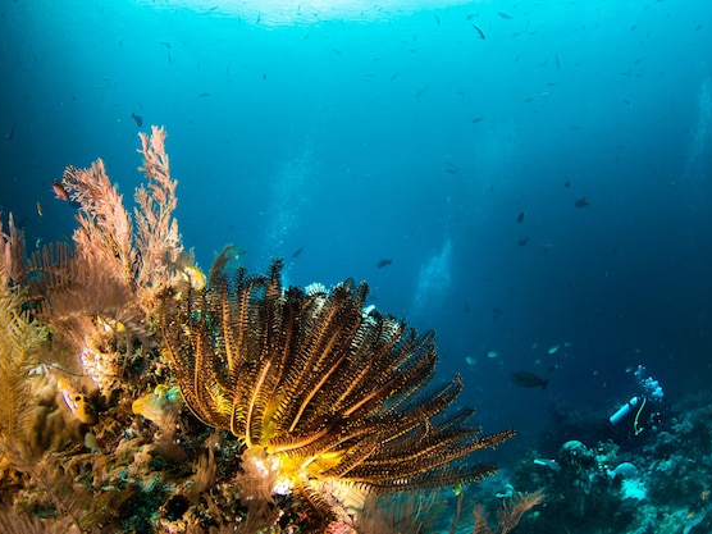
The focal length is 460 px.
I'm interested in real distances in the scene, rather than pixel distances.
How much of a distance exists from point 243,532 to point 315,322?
2.97 ft

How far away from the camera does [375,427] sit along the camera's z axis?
83.6 inches

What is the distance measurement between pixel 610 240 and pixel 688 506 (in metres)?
57.9

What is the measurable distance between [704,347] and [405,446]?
44.4 metres

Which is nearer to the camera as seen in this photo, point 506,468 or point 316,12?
point 506,468

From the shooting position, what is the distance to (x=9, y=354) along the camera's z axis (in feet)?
6.34

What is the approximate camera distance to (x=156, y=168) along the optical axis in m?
3.92

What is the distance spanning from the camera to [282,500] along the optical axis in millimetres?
2202

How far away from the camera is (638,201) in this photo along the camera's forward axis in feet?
214

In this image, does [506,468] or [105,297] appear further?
[506,468]

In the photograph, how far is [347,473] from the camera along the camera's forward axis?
2.20 metres

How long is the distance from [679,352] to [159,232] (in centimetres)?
4856

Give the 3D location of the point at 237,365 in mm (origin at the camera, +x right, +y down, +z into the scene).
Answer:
(-521, 432, 1980)

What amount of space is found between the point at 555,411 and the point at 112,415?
21.8 m

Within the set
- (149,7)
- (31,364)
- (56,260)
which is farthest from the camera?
(149,7)

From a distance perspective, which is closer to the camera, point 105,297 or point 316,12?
point 105,297

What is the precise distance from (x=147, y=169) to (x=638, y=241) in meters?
68.6

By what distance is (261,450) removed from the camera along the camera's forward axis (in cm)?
218

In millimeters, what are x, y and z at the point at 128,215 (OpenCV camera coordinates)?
(-1805, -406, 3554)

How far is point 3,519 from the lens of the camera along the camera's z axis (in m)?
1.65

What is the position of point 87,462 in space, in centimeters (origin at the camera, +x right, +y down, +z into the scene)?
(-137, 100, 228)

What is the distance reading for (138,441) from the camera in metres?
2.37

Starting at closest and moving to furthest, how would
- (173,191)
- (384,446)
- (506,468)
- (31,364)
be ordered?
(31,364), (384,446), (173,191), (506,468)
